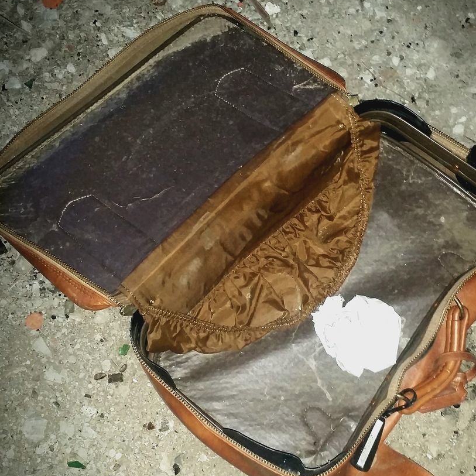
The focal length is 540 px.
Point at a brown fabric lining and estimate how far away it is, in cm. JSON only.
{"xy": [263, 239], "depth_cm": 62.9}
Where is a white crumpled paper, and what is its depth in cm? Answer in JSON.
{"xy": [359, 332], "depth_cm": 63.6}
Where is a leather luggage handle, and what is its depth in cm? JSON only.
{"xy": [447, 365], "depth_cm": 58.7}
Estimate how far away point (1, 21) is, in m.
0.746
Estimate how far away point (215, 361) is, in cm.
65.1
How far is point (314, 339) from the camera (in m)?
0.661
